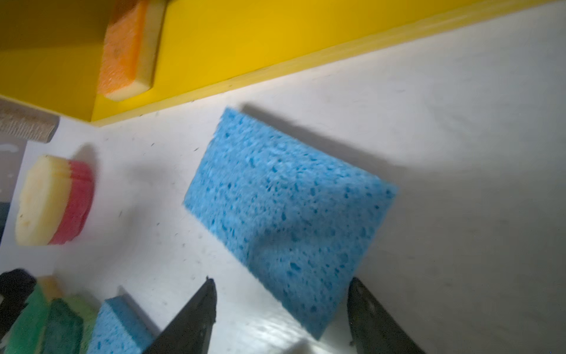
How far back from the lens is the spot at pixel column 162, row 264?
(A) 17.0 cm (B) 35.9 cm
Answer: (A)
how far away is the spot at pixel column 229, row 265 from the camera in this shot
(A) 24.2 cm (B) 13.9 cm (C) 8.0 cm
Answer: (B)
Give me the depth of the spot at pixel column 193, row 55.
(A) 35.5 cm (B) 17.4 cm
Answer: (B)
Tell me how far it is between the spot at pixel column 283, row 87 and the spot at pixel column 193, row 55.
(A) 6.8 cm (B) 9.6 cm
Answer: (B)
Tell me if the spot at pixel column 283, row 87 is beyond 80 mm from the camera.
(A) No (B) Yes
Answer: (B)
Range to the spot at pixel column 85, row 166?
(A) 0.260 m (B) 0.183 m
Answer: (A)
